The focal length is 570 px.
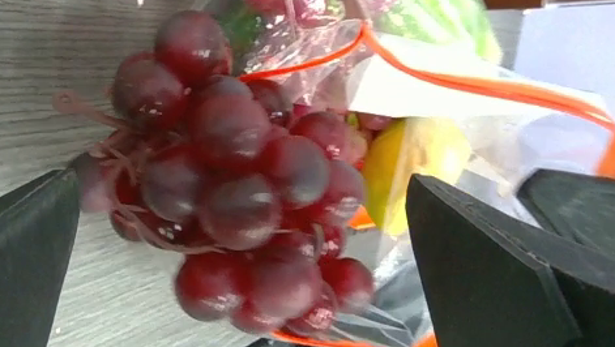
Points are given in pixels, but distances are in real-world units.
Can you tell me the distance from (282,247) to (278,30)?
78 mm

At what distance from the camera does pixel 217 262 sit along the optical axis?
0.543ft

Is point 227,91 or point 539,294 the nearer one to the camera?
point 539,294

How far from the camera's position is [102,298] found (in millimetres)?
236

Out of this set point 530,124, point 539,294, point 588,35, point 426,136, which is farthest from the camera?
point 588,35

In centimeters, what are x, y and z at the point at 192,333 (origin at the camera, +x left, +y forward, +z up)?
(5.9, 29.2, -8.1)

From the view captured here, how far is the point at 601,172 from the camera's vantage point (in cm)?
20.8

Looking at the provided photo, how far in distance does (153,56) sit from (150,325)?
0.150 metres

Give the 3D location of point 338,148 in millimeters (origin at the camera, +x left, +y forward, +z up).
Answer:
(-10, 184, 8)

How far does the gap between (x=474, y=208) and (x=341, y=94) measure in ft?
0.305

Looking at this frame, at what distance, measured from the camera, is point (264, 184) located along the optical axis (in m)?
0.152

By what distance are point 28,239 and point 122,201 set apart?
0.054m

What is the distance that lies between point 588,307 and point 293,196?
9.1cm

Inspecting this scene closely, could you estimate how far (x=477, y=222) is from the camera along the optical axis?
11.4 centimetres

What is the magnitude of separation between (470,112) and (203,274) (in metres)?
0.113

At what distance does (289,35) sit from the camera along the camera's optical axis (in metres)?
0.197

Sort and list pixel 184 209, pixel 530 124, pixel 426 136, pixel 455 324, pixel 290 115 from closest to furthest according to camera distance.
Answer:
pixel 455 324 < pixel 184 209 < pixel 290 115 < pixel 530 124 < pixel 426 136

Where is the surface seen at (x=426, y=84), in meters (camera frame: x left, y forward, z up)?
(-0.040, 0.196, 0.031)

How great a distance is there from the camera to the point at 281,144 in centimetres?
15.9

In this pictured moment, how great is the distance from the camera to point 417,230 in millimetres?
148

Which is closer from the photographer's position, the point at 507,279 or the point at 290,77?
the point at 507,279

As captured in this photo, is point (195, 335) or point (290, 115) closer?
point (290, 115)

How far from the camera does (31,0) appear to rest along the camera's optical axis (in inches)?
6.87
